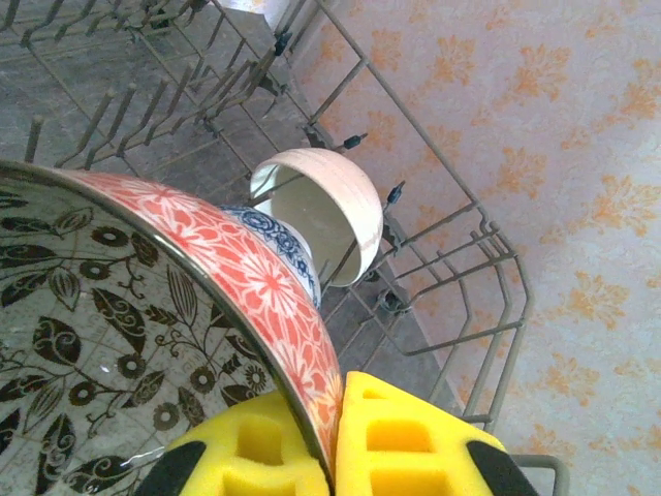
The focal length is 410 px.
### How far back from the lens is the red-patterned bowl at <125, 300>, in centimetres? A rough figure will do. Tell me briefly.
The depth of the red-patterned bowl at <125, 300> is 12 centimetres.

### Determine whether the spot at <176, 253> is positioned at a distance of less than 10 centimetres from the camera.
yes

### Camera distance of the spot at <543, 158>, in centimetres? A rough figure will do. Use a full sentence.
Looking through the camera, the spot at <543, 158> is about 39 centimetres away.

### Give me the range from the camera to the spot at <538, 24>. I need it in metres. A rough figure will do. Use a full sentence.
Looking through the camera, the spot at <538, 24> is about 0.37 metres away.

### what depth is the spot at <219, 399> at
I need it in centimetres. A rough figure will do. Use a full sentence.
Relative to the camera, the spot at <219, 399> sits at a depth of 13 centimetres.

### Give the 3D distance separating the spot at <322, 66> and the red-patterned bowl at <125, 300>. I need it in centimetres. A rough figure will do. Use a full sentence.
The segment joining the spot at <322, 66> and the red-patterned bowl at <125, 300> has a length of 52 centimetres.

